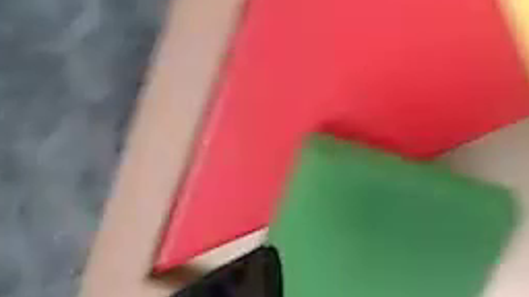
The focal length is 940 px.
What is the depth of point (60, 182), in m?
0.163
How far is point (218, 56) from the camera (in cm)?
15.4
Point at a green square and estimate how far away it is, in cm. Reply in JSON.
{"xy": [387, 240], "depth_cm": 15.4}
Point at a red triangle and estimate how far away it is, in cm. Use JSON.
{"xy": [372, 40], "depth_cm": 15.3}
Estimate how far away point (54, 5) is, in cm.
15.5
